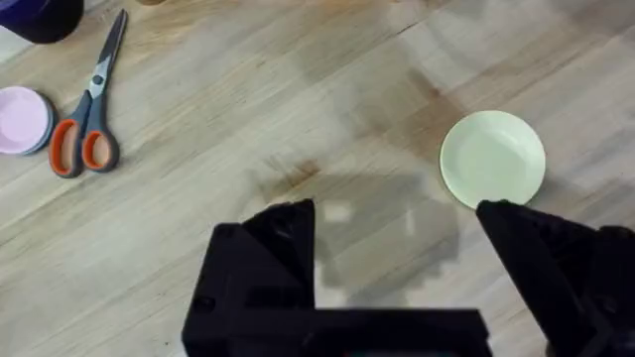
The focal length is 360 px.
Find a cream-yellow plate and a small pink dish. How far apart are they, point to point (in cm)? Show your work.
Cream-yellow plate: pixel (492, 159), depth ≈ 40.5 cm
Small pink dish: pixel (25, 113), depth ≈ 42.2 cm
Difference in the image plane ≈ 54.1 cm
Depth difference = 42.2 - 40.5 = 1.7 cm
Straight-line distance = √(difference in the image plane² + depth difference²) = √(54.1² + 1.7²) = 54.1 cm
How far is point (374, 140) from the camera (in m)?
0.416
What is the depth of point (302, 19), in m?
0.431
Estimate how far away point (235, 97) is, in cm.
42.7
